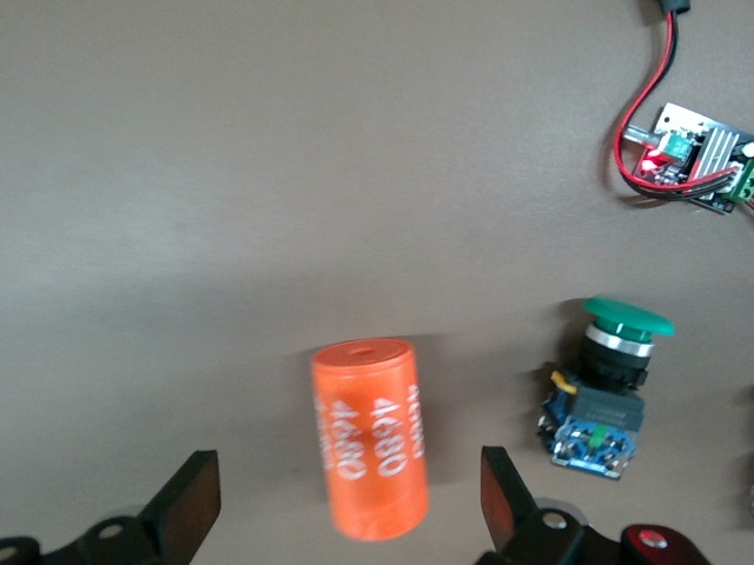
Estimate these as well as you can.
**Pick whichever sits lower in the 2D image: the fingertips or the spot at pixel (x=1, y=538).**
the spot at pixel (x=1, y=538)

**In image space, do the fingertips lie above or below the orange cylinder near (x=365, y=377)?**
below

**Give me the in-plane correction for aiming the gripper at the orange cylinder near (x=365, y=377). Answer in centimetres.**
right by 0.4, up by 2.4

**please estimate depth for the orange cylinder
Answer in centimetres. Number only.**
18.5

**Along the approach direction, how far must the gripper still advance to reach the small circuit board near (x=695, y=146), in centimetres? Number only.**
4.9

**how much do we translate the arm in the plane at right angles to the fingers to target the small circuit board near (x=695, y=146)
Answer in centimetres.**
right by 15.1, up by 12.2

